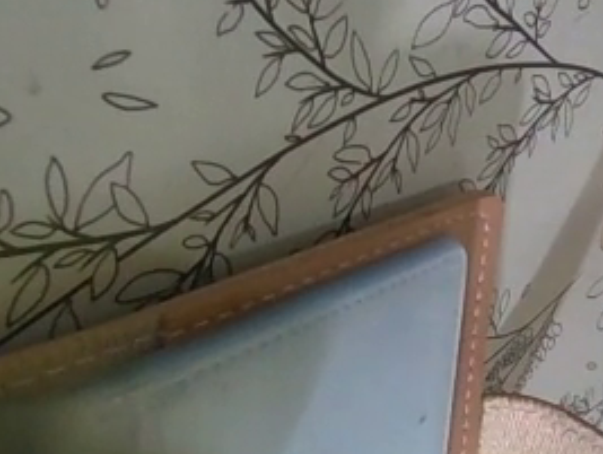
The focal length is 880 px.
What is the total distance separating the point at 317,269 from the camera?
4.16 inches

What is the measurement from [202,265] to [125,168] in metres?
0.016

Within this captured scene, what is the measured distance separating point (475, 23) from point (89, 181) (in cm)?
6.0

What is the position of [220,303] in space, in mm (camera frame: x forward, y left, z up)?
(97, 8, -8)

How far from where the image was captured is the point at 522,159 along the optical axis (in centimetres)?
14.0

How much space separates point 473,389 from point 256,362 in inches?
2.07

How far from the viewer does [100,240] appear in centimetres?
9.0

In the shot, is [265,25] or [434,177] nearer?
[265,25]

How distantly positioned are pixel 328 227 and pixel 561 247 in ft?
0.216

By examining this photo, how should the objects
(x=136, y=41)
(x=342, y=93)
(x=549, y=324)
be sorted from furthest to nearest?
(x=549, y=324)
(x=342, y=93)
(x=136, y=41)

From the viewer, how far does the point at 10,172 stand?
0.267 feet

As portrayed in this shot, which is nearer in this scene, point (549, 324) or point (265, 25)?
point (265, 25)

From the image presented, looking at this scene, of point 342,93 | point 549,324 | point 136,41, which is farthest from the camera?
point 549,324

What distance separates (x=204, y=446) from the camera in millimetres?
97

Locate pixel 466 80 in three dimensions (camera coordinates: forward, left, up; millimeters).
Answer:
(123, -23, 21)

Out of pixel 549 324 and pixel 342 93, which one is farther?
pixel 549 324

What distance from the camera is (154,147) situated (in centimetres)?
9.1

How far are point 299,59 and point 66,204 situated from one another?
0.030 metres

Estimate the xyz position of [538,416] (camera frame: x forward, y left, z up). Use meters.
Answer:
(0.138, -0.038, -0.031)

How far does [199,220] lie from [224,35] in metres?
0.020

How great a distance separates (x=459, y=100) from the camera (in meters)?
0.123

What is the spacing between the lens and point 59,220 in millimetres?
86

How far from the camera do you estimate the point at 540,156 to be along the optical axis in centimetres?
14.4
